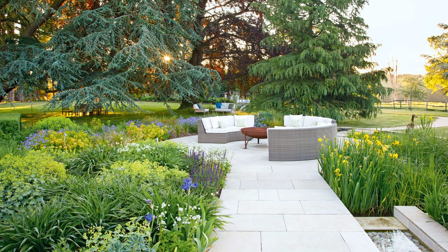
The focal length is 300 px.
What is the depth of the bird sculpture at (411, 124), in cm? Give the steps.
Edge pixels: (415, 114), (406, 132)
True size ≈ 39.1 cm
Size in pixels = √((415 − 406)² + (132 − 114)²) = 20 px
Depth = focal length × true size ÷ size in pixels = 300 × 39.1 ÷ 20 = 586.5 cm
